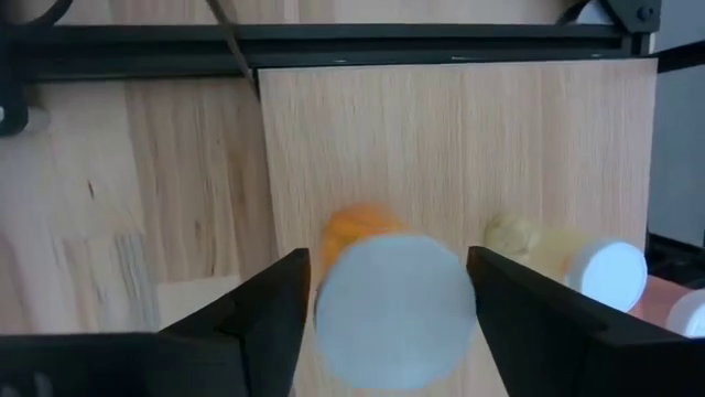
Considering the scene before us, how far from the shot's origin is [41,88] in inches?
6.59

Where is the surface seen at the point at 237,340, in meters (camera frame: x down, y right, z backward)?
(0.023, -0.019, -0.058)

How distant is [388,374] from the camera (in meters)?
0.10

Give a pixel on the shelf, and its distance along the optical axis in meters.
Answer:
(442,154), 0.163 meters

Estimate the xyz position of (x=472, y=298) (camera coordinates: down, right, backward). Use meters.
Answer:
(0.026, 0.032, -0.098)

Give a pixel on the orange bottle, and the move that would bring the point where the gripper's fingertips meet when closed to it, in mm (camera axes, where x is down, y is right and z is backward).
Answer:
[379,289], offset (3, -4, 17)

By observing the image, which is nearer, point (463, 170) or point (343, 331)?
point (343, 331)

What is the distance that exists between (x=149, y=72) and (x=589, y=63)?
208 millimetres

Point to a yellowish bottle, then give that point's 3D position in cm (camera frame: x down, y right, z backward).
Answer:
(573, 259), at (1.9, 7.3, -11.9)

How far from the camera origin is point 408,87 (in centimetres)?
15.5

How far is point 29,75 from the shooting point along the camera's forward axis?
14.9 centimetres

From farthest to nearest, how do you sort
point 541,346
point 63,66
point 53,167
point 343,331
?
1. point 53,167
2. point 63,66
3. point 343,331
4. point 541,346

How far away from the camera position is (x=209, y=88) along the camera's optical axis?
18.3cm

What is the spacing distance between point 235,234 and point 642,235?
22.4 centimetres

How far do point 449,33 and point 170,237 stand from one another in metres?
0.18

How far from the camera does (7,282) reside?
0.580ft

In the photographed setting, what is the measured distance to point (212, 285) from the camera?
19.8 centimetres

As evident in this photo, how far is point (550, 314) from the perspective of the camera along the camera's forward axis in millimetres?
67

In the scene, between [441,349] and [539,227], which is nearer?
[441,349]

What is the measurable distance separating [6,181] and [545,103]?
26.2 centimetres
